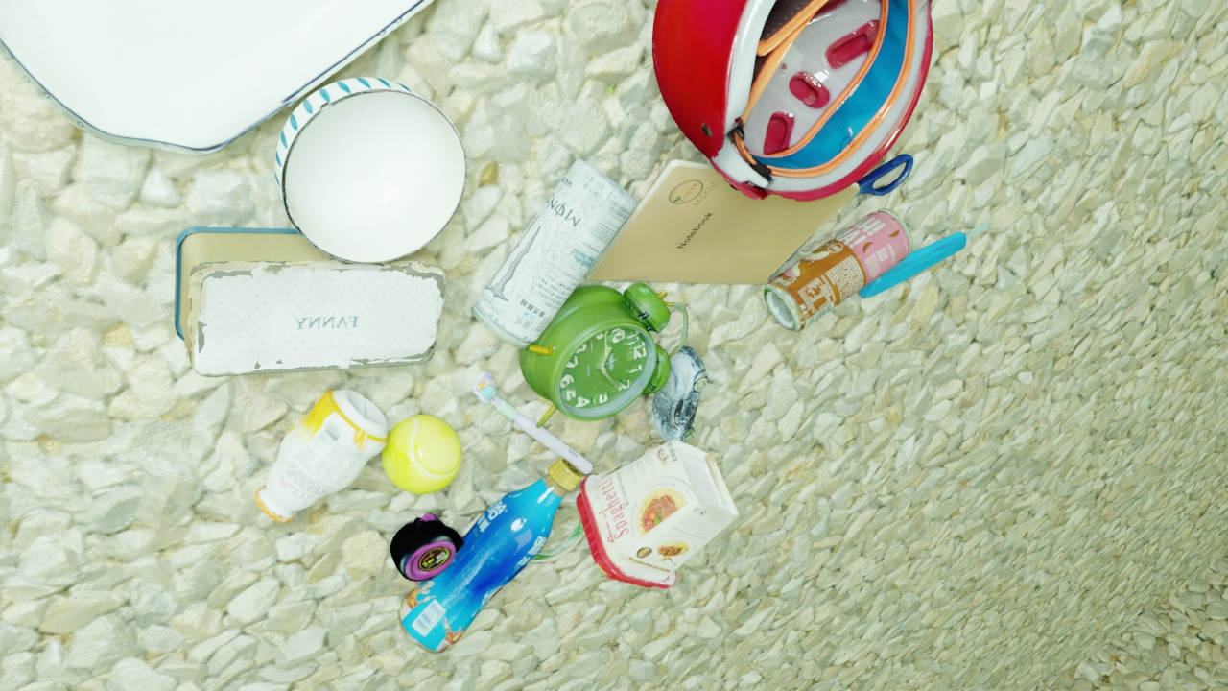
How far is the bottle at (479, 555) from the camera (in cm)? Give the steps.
Opposite edges: (572, 466), (412, 639)
True size ≈ 22.4 cm
Size in the image = √((572 - 412)² + (639 - 466)²) = 236 px
Focal length ≈ 880 px
Distance = focal length · true size / size in the image = 880 · 22.4 / 236 = 83.5 cm
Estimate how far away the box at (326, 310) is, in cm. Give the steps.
Opposite edges: (174, 302), (443, 302)
True size ≈ 18.3 cm
Size in the image = 443 - 174 = 269 px
Distance = focal length · true size / size in the image = 880 · 18.3 / 269 = 59.9 cm
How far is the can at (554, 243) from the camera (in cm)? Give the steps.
Opposite edges: (609, 178), (497, 336)
True size ≈ 15.1 cm
Size in the image = √((609 - 497)² + (336 - 178)²) = 194 px
Distance = focal length · true size / size in the image = 880 · 15.1 / 194 = 68.5 cm
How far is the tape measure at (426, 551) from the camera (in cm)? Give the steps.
Opposite edges: (451, 527), (403, 576)
True size ≈ 6.3 cm
Size in the image = √((451 - 403)² + (576 - 527)²) = 69 px
Distance = focal length · true size / size in the image = 880 · 6.3 / 69 = 80.3 cm
